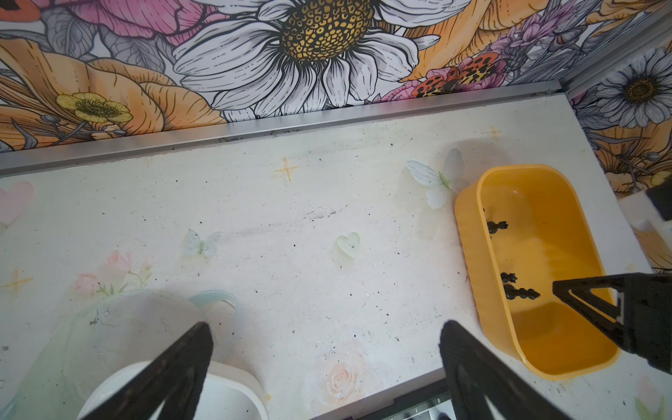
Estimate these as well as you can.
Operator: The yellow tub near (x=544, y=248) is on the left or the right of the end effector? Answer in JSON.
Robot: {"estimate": "right"}
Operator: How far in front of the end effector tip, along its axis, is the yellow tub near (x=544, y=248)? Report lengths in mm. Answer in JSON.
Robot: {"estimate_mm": 237}
